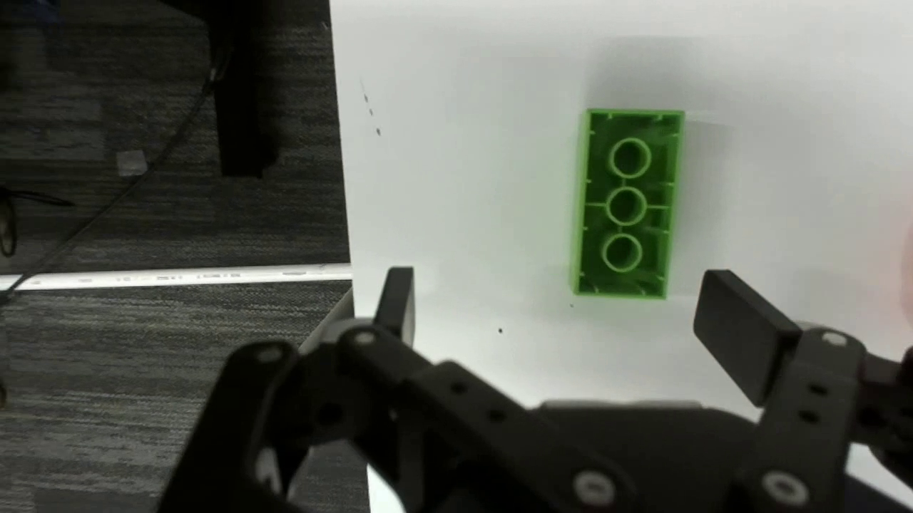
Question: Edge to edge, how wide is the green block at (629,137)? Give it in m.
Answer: 0.032 meters

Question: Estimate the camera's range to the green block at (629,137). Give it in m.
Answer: 0.174 meters

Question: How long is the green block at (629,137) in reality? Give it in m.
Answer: 0.064 meters

